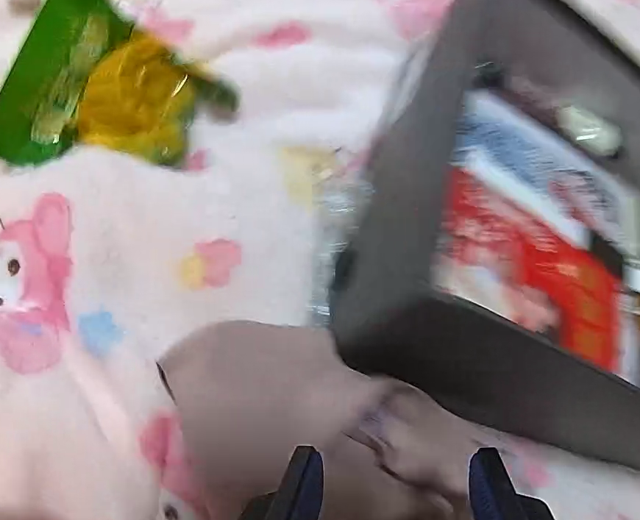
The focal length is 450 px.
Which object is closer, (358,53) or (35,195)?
(35,195)

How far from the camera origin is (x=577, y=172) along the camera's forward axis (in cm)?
23.9

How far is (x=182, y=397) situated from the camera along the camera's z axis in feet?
0.508

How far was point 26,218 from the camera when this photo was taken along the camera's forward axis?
0.176m

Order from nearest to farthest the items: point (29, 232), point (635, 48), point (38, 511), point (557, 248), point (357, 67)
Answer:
point (38, 511), point (29, 232), point (557, 248), point (357, 67), point (635, 48)

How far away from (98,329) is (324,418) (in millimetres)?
97

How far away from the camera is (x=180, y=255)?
18.4 cm

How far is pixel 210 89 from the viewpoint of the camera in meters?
0.219

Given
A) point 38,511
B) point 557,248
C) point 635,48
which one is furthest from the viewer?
point 635,48

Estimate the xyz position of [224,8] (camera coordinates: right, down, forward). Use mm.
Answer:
(-64, -159, 248)

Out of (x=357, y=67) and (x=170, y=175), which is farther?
(x=357, y=67)

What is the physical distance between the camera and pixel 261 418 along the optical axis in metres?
0.152

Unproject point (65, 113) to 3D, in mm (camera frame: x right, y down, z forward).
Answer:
(-126, -77, 191)

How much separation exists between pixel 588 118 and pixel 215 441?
0.973ft

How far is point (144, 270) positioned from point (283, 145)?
0.096 m

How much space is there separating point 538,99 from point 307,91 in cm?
14.8

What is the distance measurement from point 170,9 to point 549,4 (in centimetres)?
22.1

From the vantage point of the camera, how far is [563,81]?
0.250m

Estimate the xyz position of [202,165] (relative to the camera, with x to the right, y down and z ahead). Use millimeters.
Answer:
(-56, -45, 207)

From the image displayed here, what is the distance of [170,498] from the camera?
5.74 inches

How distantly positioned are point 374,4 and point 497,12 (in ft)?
0.295

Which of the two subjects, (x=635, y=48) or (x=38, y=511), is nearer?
(x=38, y=511)

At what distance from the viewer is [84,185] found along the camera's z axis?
0.187 metres
